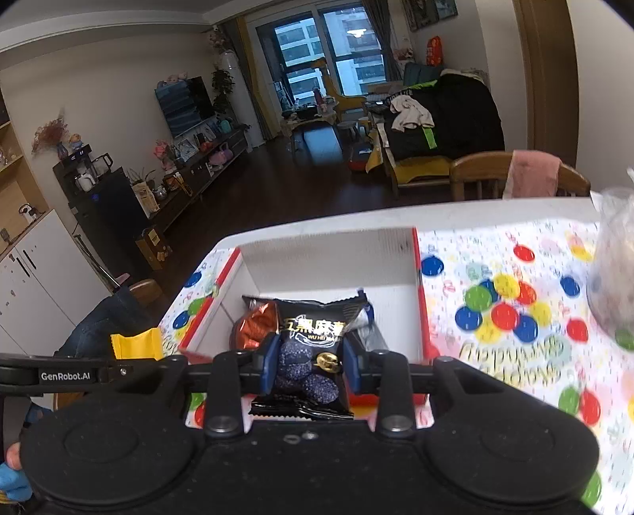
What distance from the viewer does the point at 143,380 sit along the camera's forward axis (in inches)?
2.84

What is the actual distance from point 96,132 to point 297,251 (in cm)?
279.9

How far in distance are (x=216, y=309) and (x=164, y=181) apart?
9.958 feet

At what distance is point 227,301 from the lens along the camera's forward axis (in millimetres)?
427

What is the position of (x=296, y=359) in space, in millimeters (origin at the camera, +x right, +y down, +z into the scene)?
(-9, 48, 133)

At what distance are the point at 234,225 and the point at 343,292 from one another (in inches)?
85.82

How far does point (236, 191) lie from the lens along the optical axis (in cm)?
318.2

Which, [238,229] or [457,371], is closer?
[457,371]

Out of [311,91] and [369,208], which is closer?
[369,208]

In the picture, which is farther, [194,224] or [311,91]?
[311,91]

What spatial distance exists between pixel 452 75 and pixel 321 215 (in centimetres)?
142.3

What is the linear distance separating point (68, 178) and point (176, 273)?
127.1cm

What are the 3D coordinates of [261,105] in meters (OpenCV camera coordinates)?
(-0.912, -2.543, 4.428)

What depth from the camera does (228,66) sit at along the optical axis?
3.863 meters

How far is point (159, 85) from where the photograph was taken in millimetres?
2807

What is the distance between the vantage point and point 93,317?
55.7cm

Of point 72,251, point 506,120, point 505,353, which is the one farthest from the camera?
point 506,120

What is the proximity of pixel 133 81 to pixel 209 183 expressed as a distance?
1.614 meters

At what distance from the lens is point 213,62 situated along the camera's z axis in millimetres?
3875

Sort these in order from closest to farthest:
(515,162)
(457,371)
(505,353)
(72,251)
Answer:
(457,371)
(505,353)
(515,162)
(72,251)

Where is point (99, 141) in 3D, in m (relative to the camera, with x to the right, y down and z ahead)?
(-2.019, -1.112, 2.050)

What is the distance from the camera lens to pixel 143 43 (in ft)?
7.950

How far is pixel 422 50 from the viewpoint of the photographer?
2945 mm
